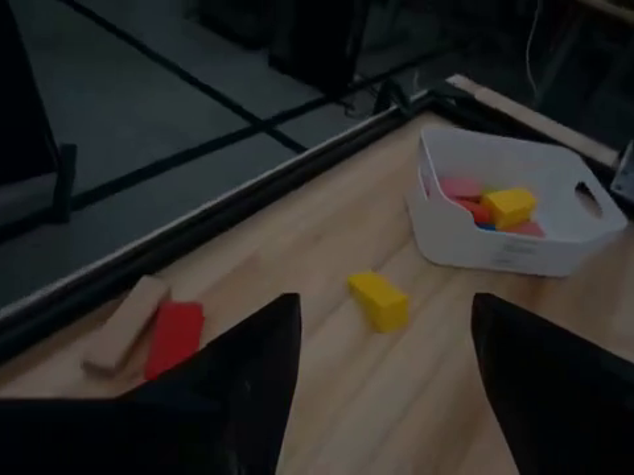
Give an estimate of the distance between the spot at pixel (258, 217) and the spot at pixel (458, 257). Report lengths in centimetres. Return JSON.

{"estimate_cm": 20.4}

Find the distance between the red block at (171, 338) and the camera. Report lengths in centimetres. Return JSON.

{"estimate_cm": 30.9}

For this image, determine the depth of the yellow block at (377, 300). Report lengths in centimetres. Return JSON.

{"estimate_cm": 35.6}

what depth is the plain wooden bar at (124, 325) at
Report lengths in centimetres. Return JSON.

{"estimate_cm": 31.3}

